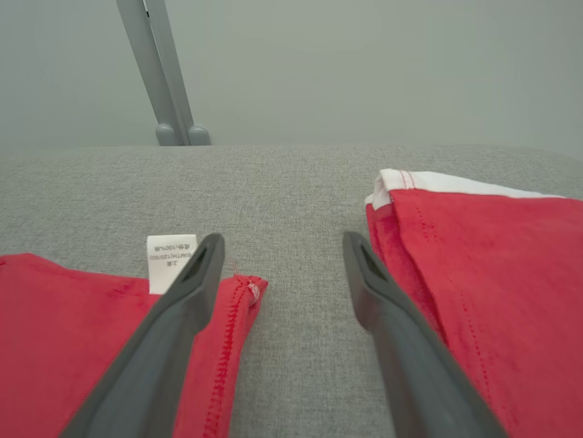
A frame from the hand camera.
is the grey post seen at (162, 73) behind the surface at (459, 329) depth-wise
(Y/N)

Y

